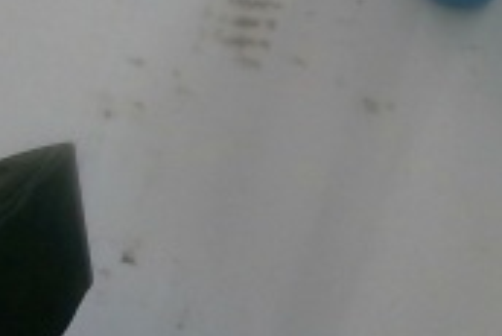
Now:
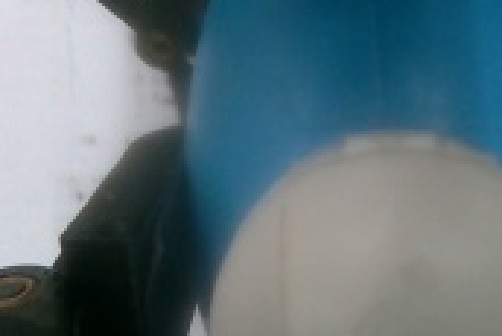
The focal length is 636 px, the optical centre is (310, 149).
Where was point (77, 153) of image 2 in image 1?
[119, 72]
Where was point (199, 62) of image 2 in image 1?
moved
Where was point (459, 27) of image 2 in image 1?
out of view
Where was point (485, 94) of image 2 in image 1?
out of view
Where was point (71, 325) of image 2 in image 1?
on the gripper
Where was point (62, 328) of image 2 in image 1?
on the gripper
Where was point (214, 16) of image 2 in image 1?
out of view
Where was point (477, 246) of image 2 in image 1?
out of view
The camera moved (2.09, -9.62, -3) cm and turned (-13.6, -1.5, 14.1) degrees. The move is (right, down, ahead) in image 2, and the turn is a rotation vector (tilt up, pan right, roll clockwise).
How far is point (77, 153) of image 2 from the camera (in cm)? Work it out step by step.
Match in image 1: (119, 72)
Lens distortion: small
Without the rotation = (119, 72) rotated by (13.6, 1.5, -14.1) degrees = (95, -35)
Shift in y = -35 - 153 = -188 px
Pixels from centre = -35 - 149 = -184 px
Depth = (focal length * move down - pixels from centre * move ahead) / shift = (636 * (-9.62) - (-184) * (-3)) / (-188) = (-6118.32 - 552) / (-188) = -6670.32 / (-188) = 35.5 cm
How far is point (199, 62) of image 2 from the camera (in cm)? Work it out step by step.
Match in image 1: it moved, so can't triangulate
Estimated depth ≈ 8.9 cm
